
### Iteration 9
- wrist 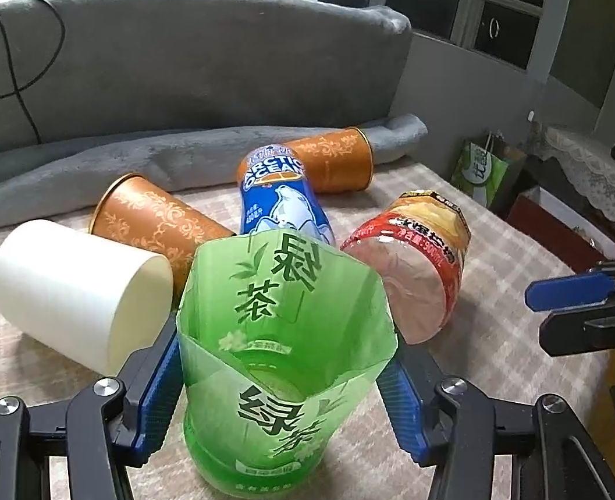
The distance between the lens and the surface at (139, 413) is 70 mm.
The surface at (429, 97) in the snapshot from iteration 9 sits 547 mm from the camera.
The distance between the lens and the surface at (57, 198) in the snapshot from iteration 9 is 250 mm.

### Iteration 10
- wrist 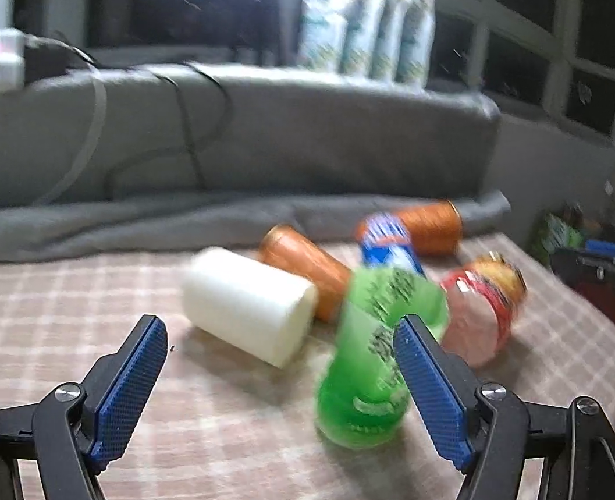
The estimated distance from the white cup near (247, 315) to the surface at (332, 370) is 75 mm.
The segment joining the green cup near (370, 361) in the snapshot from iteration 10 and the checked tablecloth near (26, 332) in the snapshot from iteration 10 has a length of 288 mm.
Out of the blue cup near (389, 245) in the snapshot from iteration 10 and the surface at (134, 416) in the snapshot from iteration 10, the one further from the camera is the blue cup near (389, 245) in the snapshot from iteration 10.
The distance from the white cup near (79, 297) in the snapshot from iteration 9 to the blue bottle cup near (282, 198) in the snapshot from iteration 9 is 143 mm.
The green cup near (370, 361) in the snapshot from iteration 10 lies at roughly 183 mm from the camera.
